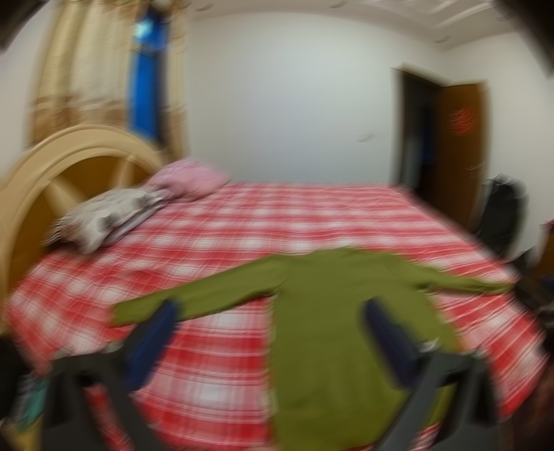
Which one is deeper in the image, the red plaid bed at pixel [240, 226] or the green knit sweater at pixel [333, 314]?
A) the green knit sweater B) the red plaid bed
B
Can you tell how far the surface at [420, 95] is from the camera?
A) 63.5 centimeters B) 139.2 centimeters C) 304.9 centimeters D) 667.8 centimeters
C
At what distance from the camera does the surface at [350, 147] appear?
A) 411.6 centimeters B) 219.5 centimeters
B
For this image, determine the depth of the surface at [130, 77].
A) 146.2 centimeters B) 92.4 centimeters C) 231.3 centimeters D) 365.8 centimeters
B
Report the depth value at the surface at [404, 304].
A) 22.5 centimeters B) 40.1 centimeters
B
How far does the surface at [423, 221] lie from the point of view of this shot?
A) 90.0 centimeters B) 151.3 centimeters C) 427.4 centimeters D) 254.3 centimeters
A
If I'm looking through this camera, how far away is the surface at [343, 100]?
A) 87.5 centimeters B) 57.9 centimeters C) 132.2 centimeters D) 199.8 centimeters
D
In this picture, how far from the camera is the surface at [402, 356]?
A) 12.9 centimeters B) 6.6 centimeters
B
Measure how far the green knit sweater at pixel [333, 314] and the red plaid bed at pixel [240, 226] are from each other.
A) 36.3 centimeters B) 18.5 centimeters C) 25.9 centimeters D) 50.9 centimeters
D
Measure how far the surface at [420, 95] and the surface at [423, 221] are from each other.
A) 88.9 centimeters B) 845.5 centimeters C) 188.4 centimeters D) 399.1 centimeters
D
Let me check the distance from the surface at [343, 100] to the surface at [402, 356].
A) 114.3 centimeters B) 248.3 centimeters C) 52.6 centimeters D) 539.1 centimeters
B
